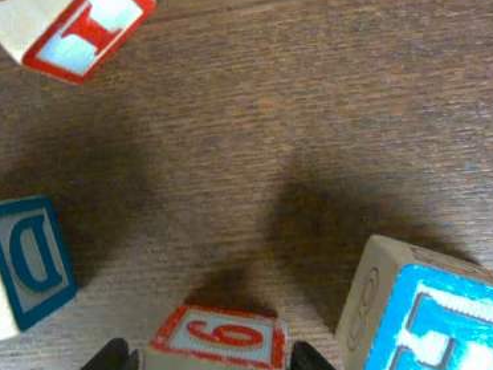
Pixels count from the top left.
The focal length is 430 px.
Question: To get the tool pointing straight at the red-faced cube at [215, 352], which way do I go and by how much?
Answer: Right by 2 millimetres and up by 6 millimetres.

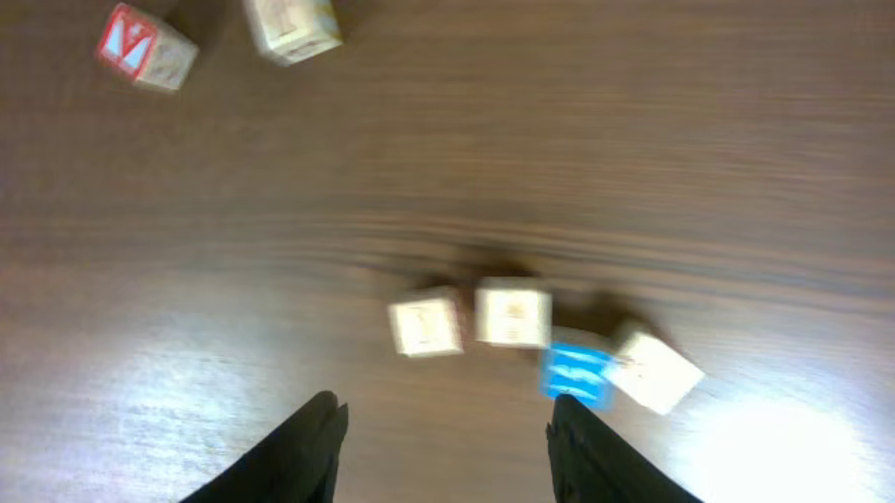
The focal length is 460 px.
Question: To get the tool pointing straight at the red-faced cube at [150, 53], which way do I go and by how much?
Answer: Left by 152 millimetres and up by 67 millimetres.

